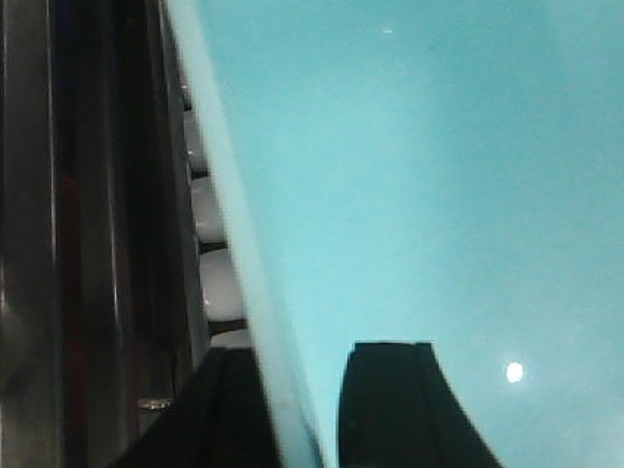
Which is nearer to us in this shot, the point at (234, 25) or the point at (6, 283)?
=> point at (234, 25)
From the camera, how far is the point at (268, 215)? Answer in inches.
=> 9.6
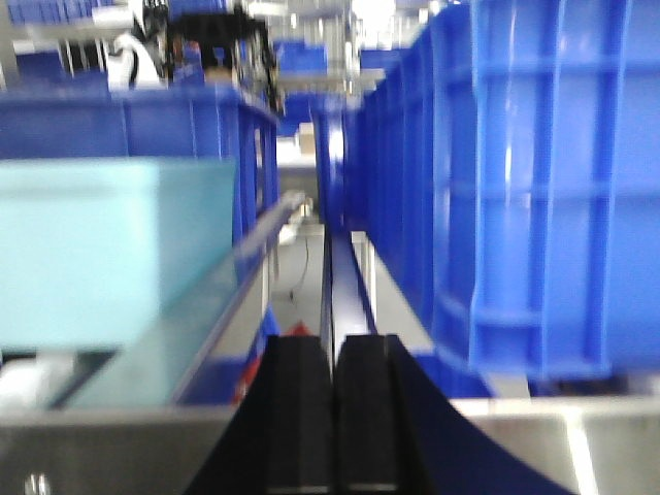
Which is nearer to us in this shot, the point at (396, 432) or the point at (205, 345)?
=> point at (396, 432)
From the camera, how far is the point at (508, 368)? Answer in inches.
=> 9.2
